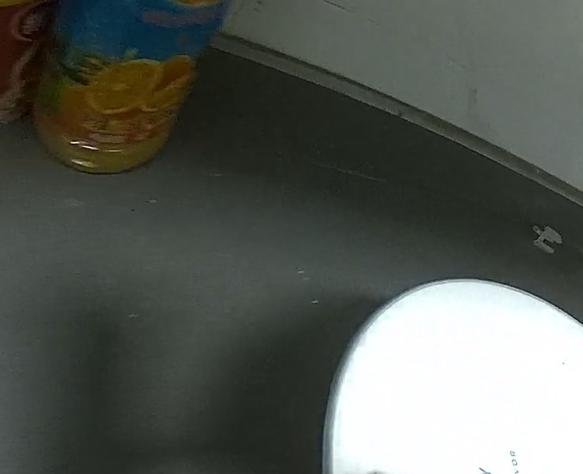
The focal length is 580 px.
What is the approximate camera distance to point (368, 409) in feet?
0.50

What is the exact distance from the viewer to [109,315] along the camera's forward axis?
264mm

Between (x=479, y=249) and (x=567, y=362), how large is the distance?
222 millimetres

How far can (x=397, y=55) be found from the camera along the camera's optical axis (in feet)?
1.10

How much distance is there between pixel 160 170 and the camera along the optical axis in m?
0.32

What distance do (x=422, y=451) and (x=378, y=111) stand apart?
0.809 ft

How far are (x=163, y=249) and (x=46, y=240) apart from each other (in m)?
0.06

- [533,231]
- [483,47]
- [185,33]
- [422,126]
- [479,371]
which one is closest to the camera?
[479,371]

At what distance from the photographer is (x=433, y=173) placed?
15.79 inches

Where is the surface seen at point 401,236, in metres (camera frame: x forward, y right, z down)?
(0.375, 0.072, -0.001)

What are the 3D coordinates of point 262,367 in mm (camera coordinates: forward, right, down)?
(285, -15, 65)

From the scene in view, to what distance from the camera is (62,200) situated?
11.13 inches

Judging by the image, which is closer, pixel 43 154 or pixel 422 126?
pixel 43 154

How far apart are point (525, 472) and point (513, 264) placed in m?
0.27

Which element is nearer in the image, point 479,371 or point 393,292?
point 479,371

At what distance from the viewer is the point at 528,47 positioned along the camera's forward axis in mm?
319

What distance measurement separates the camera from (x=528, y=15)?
29.8cm

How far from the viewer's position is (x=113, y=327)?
0.26 meters

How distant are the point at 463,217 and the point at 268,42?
192mm

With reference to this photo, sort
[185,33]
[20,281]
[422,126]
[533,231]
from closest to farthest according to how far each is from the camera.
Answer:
[185,33], [20,281], [422,126], [533,231]

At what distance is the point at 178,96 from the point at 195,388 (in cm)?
14.1

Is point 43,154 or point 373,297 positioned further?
point 373,297

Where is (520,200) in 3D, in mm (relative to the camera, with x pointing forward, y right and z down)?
(420, 174, -33)
